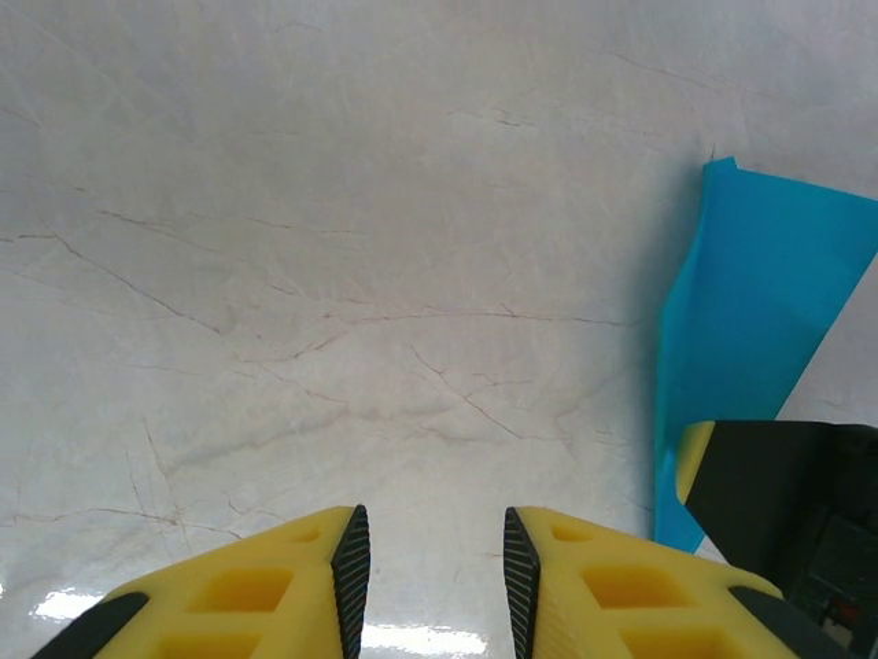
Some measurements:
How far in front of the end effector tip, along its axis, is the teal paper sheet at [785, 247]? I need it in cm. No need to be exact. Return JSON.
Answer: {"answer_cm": 18}
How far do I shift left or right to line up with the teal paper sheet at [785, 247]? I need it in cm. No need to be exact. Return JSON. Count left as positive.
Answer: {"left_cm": -17}
